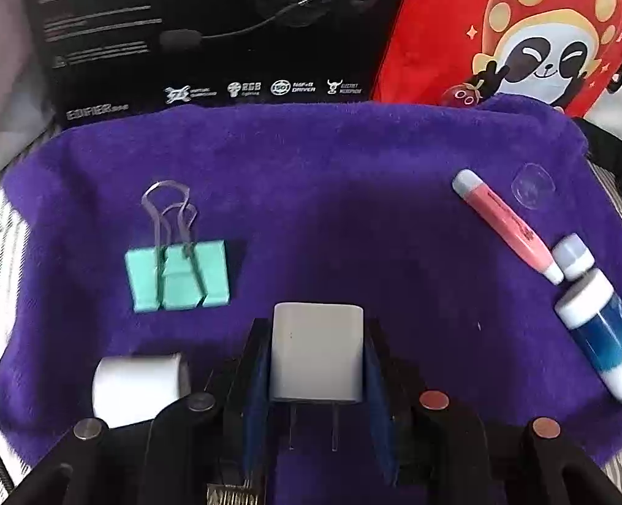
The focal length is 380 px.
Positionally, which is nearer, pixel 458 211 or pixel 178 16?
pixel 178 16

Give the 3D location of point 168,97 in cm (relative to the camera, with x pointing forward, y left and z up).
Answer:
(19.7, 8.5, 9.1)

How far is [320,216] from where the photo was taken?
18.8cm

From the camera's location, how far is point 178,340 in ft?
0.479

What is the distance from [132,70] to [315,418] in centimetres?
19.7

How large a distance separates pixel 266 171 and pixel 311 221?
0.035 m

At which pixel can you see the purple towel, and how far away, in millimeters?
(322,189), 195 millimeters

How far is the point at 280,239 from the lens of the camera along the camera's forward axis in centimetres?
17.8

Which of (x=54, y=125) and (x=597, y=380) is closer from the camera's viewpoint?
(x=597, y=380)

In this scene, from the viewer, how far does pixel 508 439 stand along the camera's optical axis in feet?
0.230

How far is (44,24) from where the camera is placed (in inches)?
5.05

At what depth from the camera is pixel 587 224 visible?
8.28 inches

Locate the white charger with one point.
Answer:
[317,354]

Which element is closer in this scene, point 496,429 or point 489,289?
point 496,429

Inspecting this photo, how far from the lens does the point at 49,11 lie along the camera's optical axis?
12.4cm

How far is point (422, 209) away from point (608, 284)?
116mm

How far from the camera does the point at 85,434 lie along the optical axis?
0.210ft

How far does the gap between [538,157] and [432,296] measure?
0.466 ft

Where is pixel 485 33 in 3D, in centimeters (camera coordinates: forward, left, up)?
(18.2, -10.6, 13.2)
